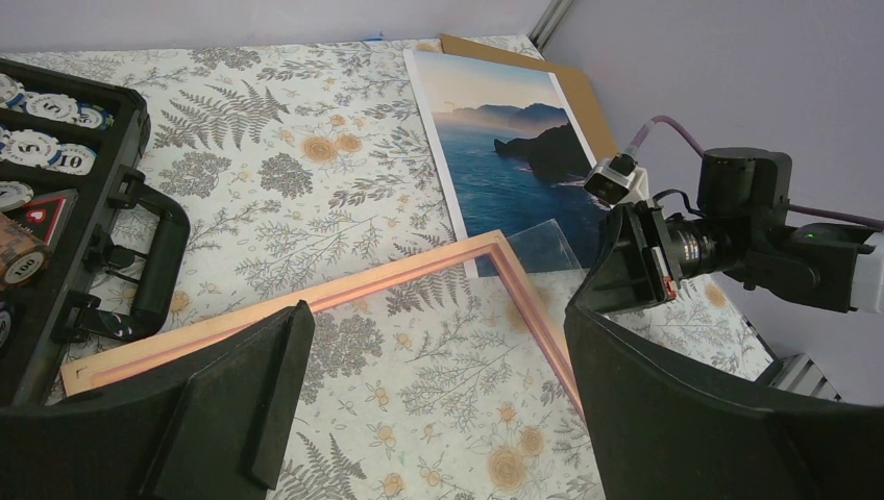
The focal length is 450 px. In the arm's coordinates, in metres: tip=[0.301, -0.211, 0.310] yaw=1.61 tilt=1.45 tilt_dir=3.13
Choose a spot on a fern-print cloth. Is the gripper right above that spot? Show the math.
Fern-print cloth: at (290, 158)
Going straight down, the gripper lands at: (311, 449)
Error right in the image ≈ -0.072 m
Error up in the image ≈ 0.307 m
Image right, in the arm's axes = (cos(yaw), sin(yaw)) = (cos(1.61), sin(1.61)) = (-0.039, 0.999)
Image up, in the arm's axes = (-sin(yaw), cos(yaw)) = (-0.999, -0.039)
Move = error right * image right + error up * image up = -0.072 * (-0.039, 0.999) + 0.307 * (-0.999, -0.039) = (-0.304, -0.084) m
New position = tip + move = (0.301, -0.211) + (-0.304, -0.084) = (-0.003, -0.295) m
Length of the move = sqrt((-0.304)^2 + (-0.084)^2) = 0.315 m
Lined up (within 0.02 m)? 0.315 >= 0.02, so no
